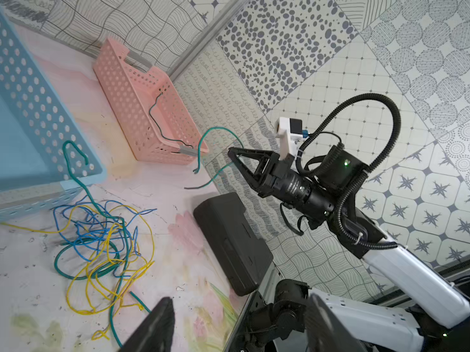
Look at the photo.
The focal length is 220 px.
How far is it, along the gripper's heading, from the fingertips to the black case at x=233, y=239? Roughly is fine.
14 inches
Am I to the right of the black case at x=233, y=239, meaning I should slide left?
yes
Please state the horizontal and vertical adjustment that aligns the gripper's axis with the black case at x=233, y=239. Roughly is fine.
1 inch to the left, 10 inches down
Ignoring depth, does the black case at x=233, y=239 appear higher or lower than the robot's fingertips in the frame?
higher
